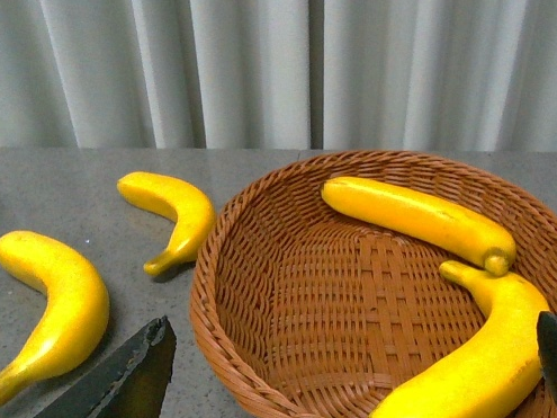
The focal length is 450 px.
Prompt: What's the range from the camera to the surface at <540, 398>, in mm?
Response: 223 mm.

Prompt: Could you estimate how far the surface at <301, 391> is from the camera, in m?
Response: 0.256 m.

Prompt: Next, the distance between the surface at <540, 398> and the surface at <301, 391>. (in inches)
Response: 5.1 in.

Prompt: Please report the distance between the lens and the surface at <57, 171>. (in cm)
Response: 60.2 cm.

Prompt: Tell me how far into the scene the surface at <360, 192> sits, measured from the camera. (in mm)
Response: 399 mm.

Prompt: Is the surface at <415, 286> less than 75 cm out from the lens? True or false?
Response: True.

